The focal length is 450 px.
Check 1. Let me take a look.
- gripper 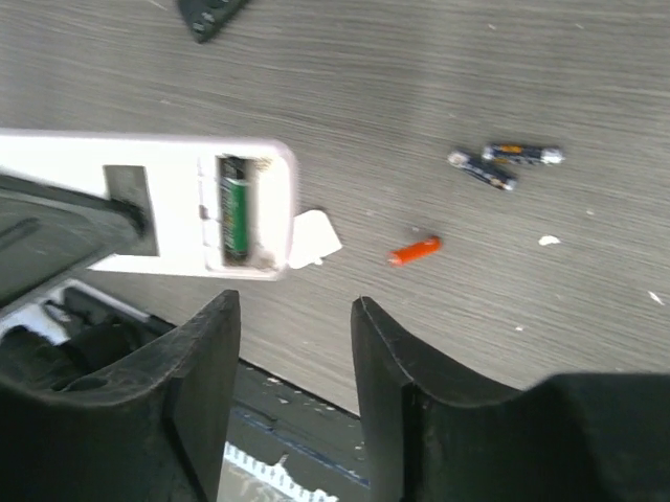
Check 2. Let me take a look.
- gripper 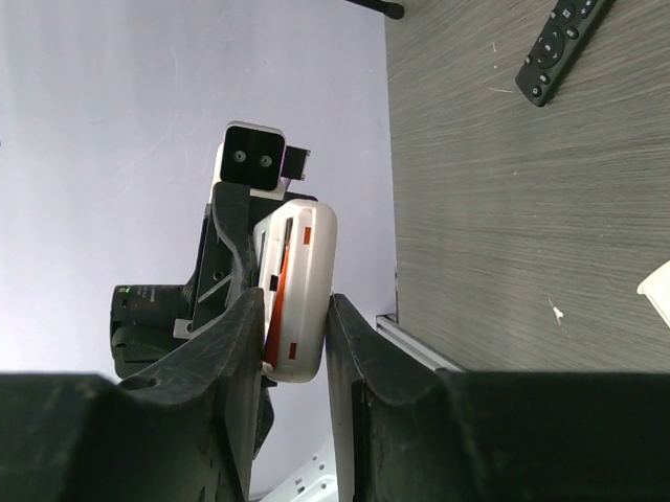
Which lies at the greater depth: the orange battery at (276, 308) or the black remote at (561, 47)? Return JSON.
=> {"result": "black remote"}
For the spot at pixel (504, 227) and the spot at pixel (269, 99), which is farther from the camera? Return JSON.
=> {"result": "spot at pixel (269, 99)"}
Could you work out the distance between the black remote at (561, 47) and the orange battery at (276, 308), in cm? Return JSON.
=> {"result_cm": 32}
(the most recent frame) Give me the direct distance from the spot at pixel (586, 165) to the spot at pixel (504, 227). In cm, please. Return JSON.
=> {"result_cm": 11}
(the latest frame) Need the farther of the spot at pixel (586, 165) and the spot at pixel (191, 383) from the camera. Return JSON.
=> {"result": "spot at pixel (586, 165)"}
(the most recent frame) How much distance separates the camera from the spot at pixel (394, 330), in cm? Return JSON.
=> {"result_cm": 72}
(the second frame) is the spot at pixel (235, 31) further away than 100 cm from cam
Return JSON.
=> {"result": false}
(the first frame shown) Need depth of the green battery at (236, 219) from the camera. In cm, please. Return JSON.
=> {"result_cm": 16}
